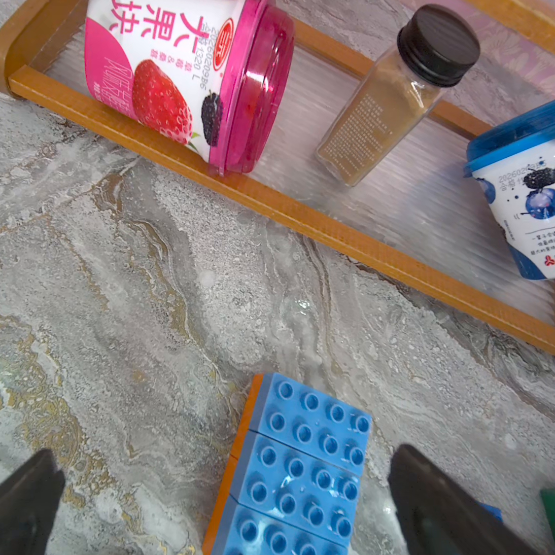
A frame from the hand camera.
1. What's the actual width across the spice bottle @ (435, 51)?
41 mm.
